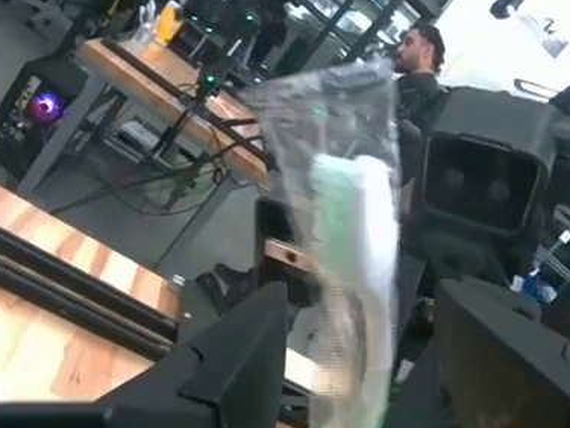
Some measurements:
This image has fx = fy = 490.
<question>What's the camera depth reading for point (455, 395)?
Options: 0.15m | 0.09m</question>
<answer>0.09m</answer>
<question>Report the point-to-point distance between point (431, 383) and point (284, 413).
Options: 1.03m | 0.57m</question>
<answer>0.57m</answer>
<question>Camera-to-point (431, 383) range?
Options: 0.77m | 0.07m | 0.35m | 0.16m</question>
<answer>0.16m</answer>
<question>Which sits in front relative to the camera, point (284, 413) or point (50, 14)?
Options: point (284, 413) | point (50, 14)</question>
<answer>point (284, 413)</answer>
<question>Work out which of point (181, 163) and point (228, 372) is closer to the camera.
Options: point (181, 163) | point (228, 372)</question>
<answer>point (228, 372)</answer>
